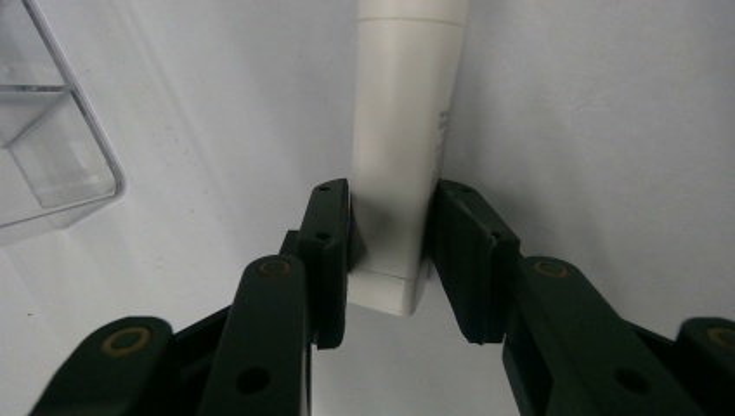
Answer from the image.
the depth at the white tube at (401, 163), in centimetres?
8.4

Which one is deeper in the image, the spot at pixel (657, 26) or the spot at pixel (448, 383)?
spot at pixel (448, 383)

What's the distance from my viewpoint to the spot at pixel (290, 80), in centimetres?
11.6

